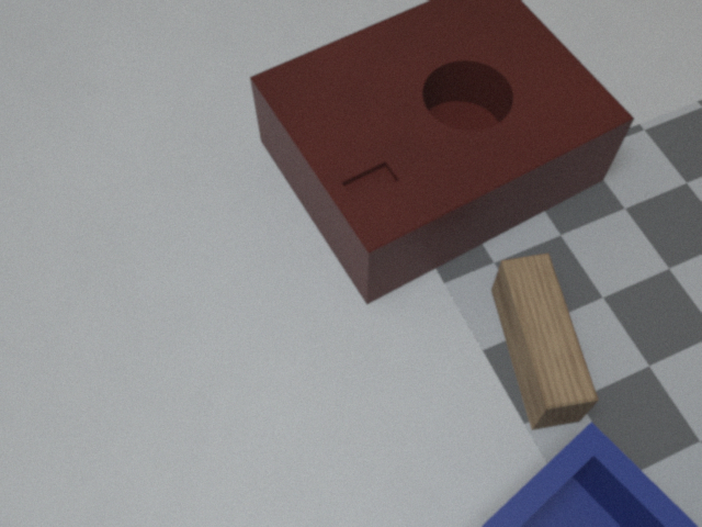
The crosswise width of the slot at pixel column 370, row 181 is 1 cm.
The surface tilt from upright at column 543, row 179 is 0 degrees.
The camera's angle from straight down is 29 degrees.
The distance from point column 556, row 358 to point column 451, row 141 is 9 cm.
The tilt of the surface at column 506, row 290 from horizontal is 88 degrees.
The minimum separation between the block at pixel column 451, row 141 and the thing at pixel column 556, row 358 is 2 cm.
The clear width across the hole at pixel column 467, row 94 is 3 cm.
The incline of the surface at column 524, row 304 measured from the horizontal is 1 degree.
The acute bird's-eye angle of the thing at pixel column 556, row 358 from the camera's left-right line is 80 degrees.
